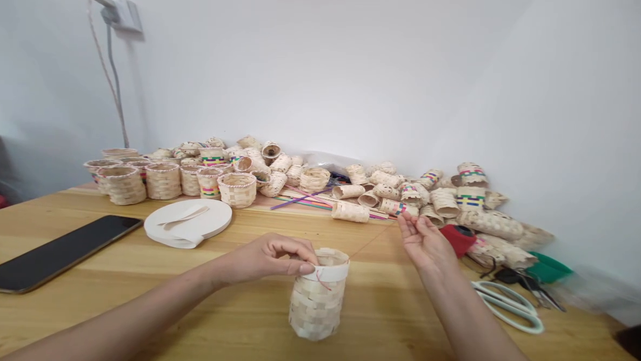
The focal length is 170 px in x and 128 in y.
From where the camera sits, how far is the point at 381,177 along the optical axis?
0.65 m

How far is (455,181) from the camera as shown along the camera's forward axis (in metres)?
0.69

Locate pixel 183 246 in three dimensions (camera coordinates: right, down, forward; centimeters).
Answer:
(-25.5, 16.2, 30.4)

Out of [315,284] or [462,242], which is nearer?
[315,284]

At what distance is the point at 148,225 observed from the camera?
0.31 m

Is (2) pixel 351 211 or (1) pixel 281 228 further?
(2) pixel 351 211

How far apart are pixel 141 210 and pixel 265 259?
0.40 metres

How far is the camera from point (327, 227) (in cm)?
45.3

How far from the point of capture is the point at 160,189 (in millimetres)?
408

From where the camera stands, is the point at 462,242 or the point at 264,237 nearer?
the point at 264,237

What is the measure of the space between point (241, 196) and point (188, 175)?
0.552ft

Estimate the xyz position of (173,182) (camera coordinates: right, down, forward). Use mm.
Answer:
(-383, 8, 420)

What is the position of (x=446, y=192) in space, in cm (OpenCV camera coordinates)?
(40.2, 5.2, 57.6)

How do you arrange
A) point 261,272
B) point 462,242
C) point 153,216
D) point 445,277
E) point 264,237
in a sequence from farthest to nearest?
point 462,242, point 153,216, point 445,277, point 264,237, point 261,272

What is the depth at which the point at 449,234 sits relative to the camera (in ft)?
1.43

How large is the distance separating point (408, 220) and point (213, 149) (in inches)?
22.11

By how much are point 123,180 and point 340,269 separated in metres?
0.48

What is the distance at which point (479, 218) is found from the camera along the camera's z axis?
0.46m

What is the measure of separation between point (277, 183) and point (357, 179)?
1.015 feet

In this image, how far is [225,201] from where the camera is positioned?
0.43 m

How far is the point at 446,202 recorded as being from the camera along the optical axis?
0.53 m

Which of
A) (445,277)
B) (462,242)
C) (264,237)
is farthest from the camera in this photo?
(462,242)

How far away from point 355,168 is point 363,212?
255 mm
